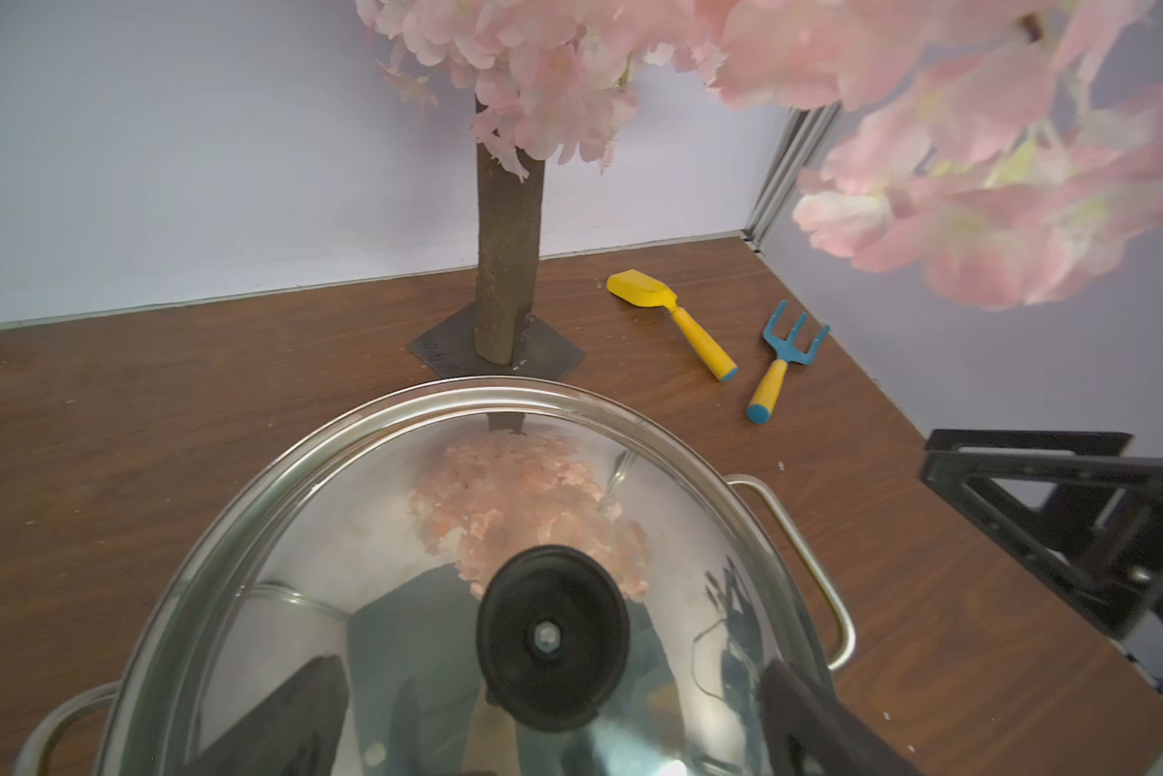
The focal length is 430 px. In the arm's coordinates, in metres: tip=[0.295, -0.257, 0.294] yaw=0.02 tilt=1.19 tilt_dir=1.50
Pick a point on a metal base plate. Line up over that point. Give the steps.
Metal base plate: at (445, 345)
Going straight down, the gripper lands at: (466, 757)
Gap right in the image ~ -0.062 m
Gap up in the image ~ 0.332 m
Image right, in the arm's axes = (cos(yaw), sin(yaw)) = (cos(0.02), sin(0.02)) = (1.000, 0.020)
Image up, in the arm's axes = (-sin(yaw), cos(yaw)) = (-0.020, 1.000)
Move = gap right * image right + gap up * image up = -0.062 * (1.000, 0.020) + 0.332 * (-0.020, 1.000) = (-0.069, 0.331) m
New position = tip + move = (0.295, -0.257) + (-0.069, 0.331) = (0.226, 0.074) m
Length of the move = sqrt((-0.069)**2 + 0.331**2) = 0.338 m
Already lined up (within 0.02 m)? 0.338 >= 0.02, so no
